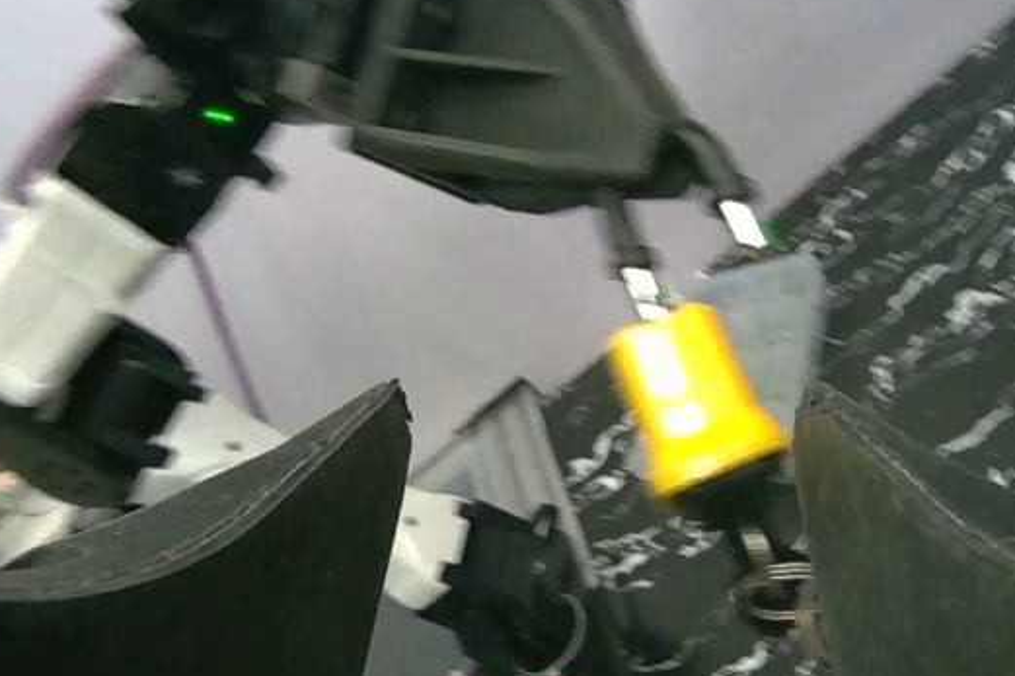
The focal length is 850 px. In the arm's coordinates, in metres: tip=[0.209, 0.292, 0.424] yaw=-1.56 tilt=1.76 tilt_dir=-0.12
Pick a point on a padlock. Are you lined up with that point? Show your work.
Padlock: at (690, 402)
Spot straight below the gripper: (655, 483)
Gap right in the image ≈ 0.013 m
Gap up in the image ≈ 0.010 m
Image right, in the arm's axes = (cos(yaw), sin(yaw)) = (cos(-1.56), sin(-1.56)) = (0.011, -1.000)
Image up, in the arm's axes = (-sin(yaw), cos(yaw)) = (1.000, 0.011)
Move = gap right * image right + gap up * image up = 0.013 * (0.011, -1.000) + 0.010 * (1.000, 0.011) = (0.010, -0.013) m
Goal = tip + move = (0.209, 0.292) + (0.010, -0.013) = (0.219, 0.279) m
Distance to move = sqrt(0.010^2 + (-0.013)^2) = 0.016 m
Lined up (within 0.02 m)? 0.016 < 0.02, so yes
